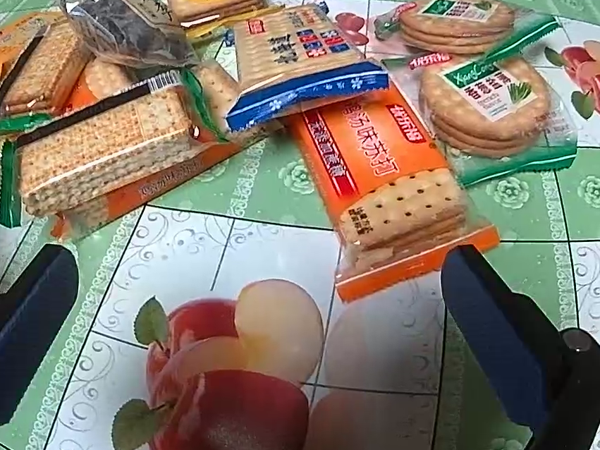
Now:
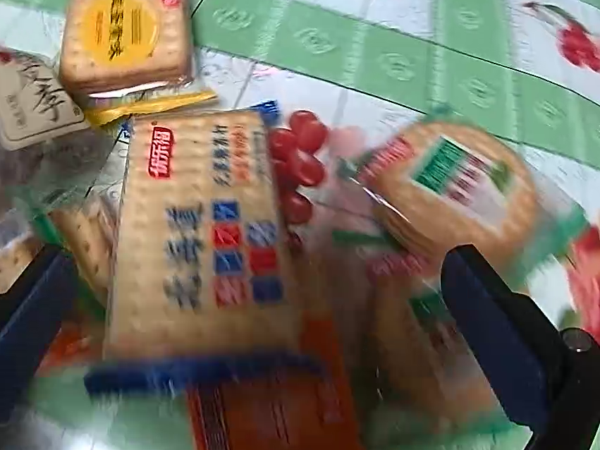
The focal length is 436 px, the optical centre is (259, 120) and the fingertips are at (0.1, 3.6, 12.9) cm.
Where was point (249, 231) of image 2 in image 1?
[322, 35]
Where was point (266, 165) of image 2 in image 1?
[325, 17]
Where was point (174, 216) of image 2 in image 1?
[272, 41]
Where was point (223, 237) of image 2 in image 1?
[307, 39]
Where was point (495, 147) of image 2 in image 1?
out of view
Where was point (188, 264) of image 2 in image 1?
[287, 51]
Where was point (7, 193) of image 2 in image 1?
[148, 64]
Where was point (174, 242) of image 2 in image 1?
[276, 47]
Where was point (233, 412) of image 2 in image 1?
[341, 142]
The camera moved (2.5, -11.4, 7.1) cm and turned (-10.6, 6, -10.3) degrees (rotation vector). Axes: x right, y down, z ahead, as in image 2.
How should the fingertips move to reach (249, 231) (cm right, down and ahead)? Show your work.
In image 1: (322, 35)
Lens distortion: small
Corrected for the turn = (322, 35) rotated by (10.6, -6, 10.3) degrees = (300, -42)
Parallax in y = -42 - 231 = -273 px
Pixels from centre = -42 - 120 = -162 px
Depth = (focal length × move down - pixels from centre × move ahead) / parallax = (436 × (-11.4) - (-162) × 7.1) / (-273) = (-4970.4 - (-1150.2)) / (-273) = -3820.2 / (-273) = 14.0 cm
Right of the camera = (x - centre x) × depth / focal length = (249 - 259) × 14.0 / 436 = -0.3 cm
Down from the camera = (y - centre y) × depth / focal length = (231 - 120) × 14.0 / 436 = 3.6 cm
From the fingertips = (right, down, depth) - fingertips = (-0.3, 3.6, 14.0) - (0.1, 3.6, 12.9) = (-0.4, 0.0, 1.1) cm
Between the fingers? maybe
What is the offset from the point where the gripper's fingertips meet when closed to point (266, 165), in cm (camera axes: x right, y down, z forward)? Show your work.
In image 1: (325, 17)
Lens distortion: small
Corrected for the turn = (325, 17) rotated by (10.6, -6, 10.3) degrees = (307, -60)
Parallax in y = -60 - 165 = -225 px
Pixels from centre = -60 - 120 = -180 px
Depth = (focal length × move down - pixels from centre × move ahead) / parallax = (436 × (-11.4) - (-180) × 7.1) / (-225) = (-4970.4 - (-1278)) / (-225) = -3692.4 / (-225) = 16.4 cm
Right of the camera = (x - centre x) × depth / focal length = (266 - 259) × 16.4 / 436 = 0.3 cm
Down from the camera = (y - centre y) × depth / focal length = (165 - 120) × 16.4 / 436 = 1.7 cm
From the fingertips = (right, down, depth) - fingertips = (0.3, 1.7, 16.4) - (0.1, 3.6, 12.9) = (0.2, -1.9, 3.5) cm
Between the fingers? no
